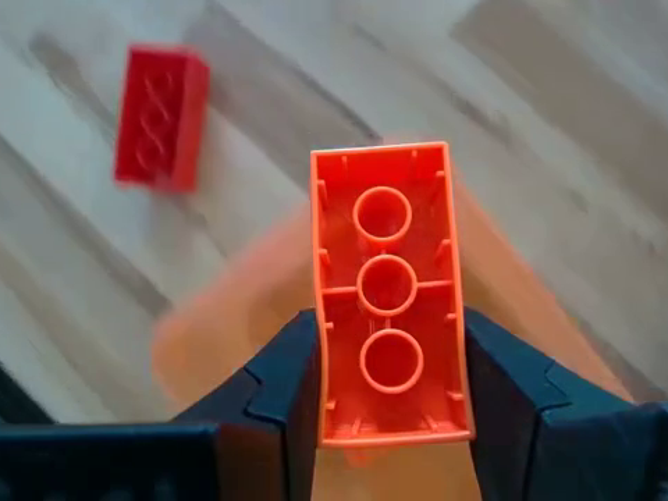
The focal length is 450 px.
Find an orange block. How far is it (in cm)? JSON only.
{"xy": [388, 299], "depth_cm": 9.9}
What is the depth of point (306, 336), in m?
0.09
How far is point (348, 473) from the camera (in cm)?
22.5
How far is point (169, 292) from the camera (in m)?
0.23
